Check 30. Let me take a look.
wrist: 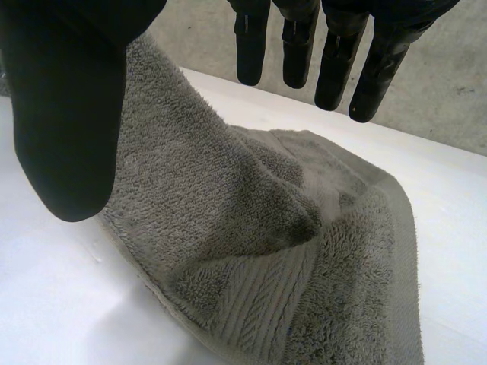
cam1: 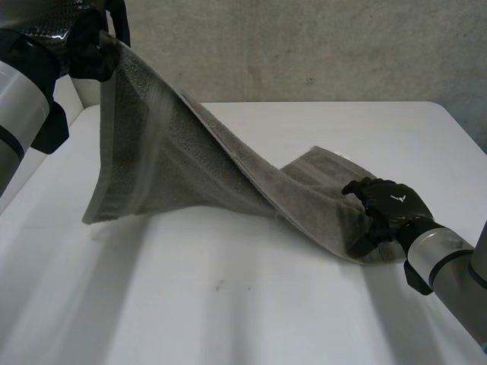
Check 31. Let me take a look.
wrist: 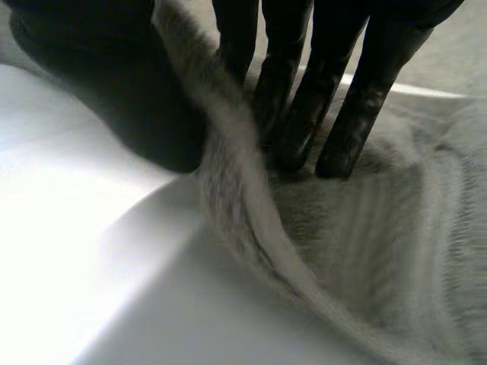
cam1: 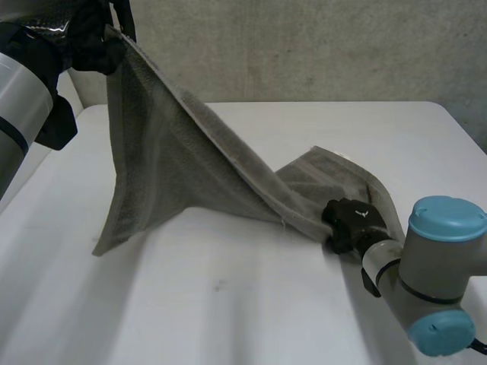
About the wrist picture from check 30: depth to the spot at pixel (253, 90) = 71 cm
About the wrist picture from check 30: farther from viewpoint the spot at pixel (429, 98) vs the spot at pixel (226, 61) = the spot at pixel (226, 61)
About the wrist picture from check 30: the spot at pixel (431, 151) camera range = 57 cm
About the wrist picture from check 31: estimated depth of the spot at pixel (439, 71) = 56 cm
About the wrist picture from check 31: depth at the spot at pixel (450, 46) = 54 cm
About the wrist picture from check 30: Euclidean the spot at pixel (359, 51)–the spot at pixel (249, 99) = 25 cm
